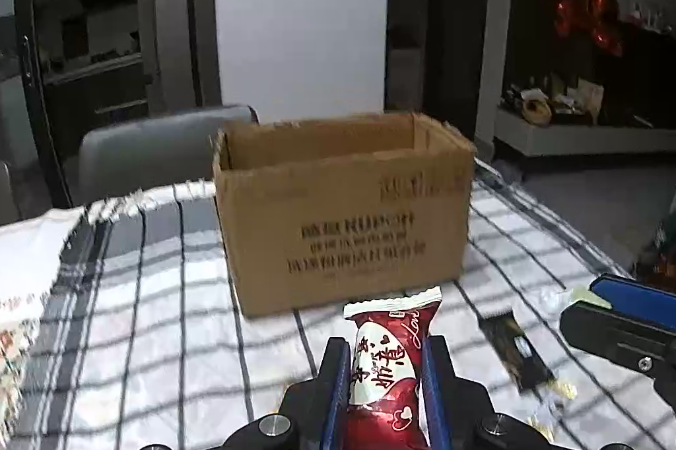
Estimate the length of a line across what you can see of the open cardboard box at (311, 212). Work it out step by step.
Real size ~ 22.7 cm
Edge pixels: (219, 222), (469, 197)
Apparent size = sqrt((469 - 219)**2 + (222 - 197)**2) = 251 px
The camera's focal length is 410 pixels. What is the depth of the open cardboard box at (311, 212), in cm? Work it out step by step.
Distance = focal length * real size / apparent size = 410 * 22.7 / 251 = 37.1 cm
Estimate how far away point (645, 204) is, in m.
2.269
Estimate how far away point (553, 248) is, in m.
0.500
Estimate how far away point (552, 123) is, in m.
2.237
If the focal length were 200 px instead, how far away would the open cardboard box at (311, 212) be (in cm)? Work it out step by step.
Distance = focal length * real size / apparent size = 200 * 22.7 / 251 = 18.1 cm
